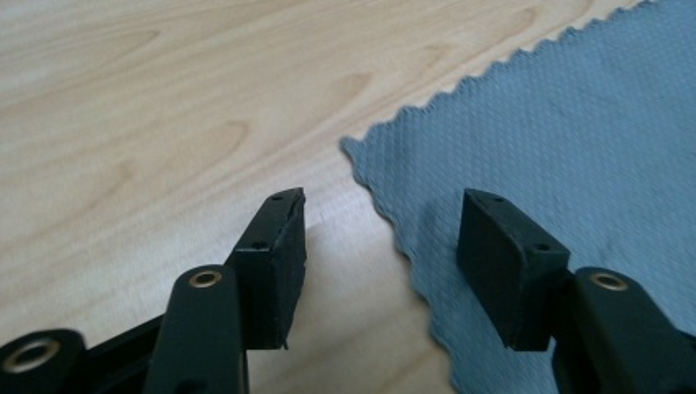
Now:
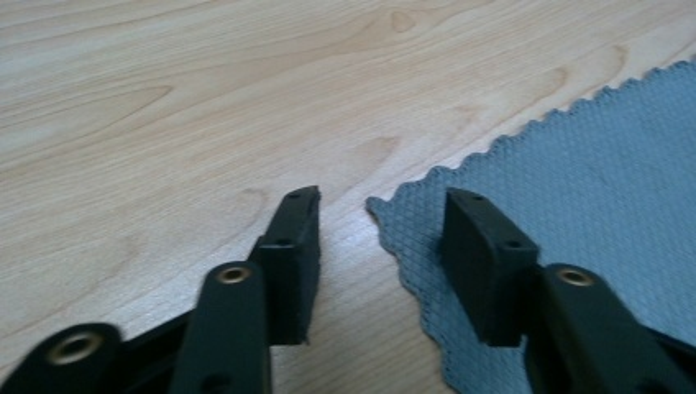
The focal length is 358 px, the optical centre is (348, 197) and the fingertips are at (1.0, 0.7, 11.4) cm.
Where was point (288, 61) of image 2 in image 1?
[268, 6]
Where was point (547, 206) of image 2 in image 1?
[508, 137]
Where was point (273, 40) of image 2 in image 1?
out of view
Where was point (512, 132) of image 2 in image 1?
[478, 70]
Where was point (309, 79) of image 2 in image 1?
[288, 22]
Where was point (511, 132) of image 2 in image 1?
[477, 69]
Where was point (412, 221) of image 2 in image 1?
[383, 157]
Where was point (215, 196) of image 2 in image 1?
[200, 127]
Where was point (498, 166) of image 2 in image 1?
[463, 104]
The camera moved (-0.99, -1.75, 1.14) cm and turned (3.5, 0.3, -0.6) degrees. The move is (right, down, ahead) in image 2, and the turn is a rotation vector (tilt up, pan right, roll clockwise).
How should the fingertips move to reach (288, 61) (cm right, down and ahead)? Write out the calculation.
In image 1: (268, 6)
Lens distortion: small
Corrected for the turn = (268, 6) rotated by (-3.5, -0.3, 0.6) degrees = (270, 32)
Parallax in y = 32 - 61 = -29 px
Pixels from centre = 32 - 197 = -165 px
Depth = (focal length · move down - pixels from centre · move ahead) / parallax = (358 · (-1.75) - (-165) · 1.14) / (-29) = (-626.5 - (-188.1)) / (-29) = -438.4 / (-29) = 15.1 cm
Right of the camera = (x - centre x) · depth / focal length = (288 - 348) · 15.1 / 358 = -2.5 cm
Down from the camera = (y - centre y) · depth / focal length = (61 - 197) · 15.1 / 358 = -5.7 cm
Offset = (right, down, depth) - fingertips = (-2.5, -5.7, 15.1) - (1.0, 0.7, 11.4) = (-3.5, -6.4, 3.7) cm
If I closed now, would that point be between the fingertips? no
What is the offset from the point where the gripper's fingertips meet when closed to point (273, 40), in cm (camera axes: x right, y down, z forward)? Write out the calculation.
In image 1: out of view, so can't triangulate
Estimated depth ≈ 15.8 cm
Right of the camera = (x - centre x) · depth / focal length = (273 - 348) · 15.8 / 358 = -3.3 cm
Down from the camera = (y - centre y) · depth / focal length = (40 - 197) · 15.8 / 358 = -6.9 cm
Offset = (right, down, depth) - fingertips = (-3.3, -6.9, 15.8) - (1.0, 0.7, 11.4) = (-4.3, -7.6, 4.4) cm
If I closed now, would that point be between the fingertips? no
